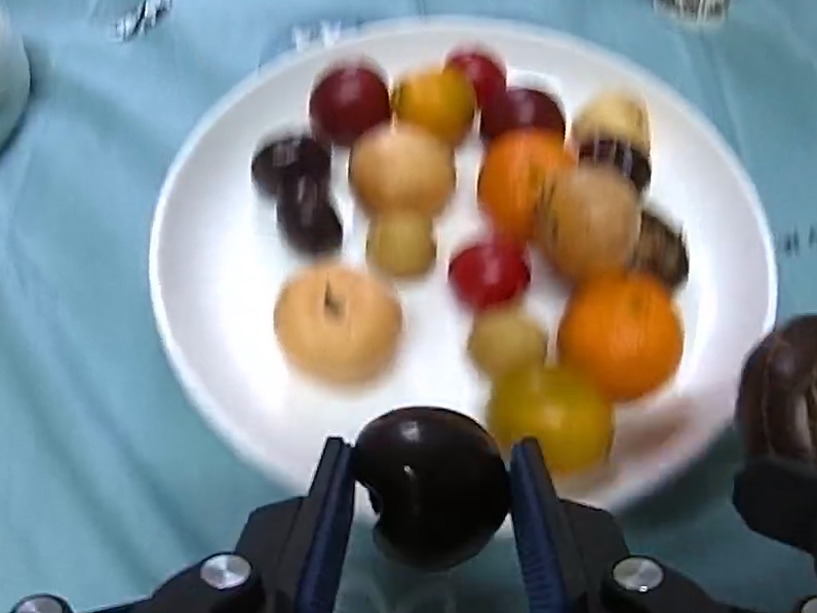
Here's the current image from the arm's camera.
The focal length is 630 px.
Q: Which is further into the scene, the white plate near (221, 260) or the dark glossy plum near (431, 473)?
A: the white plate
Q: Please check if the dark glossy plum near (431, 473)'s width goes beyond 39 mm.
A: no
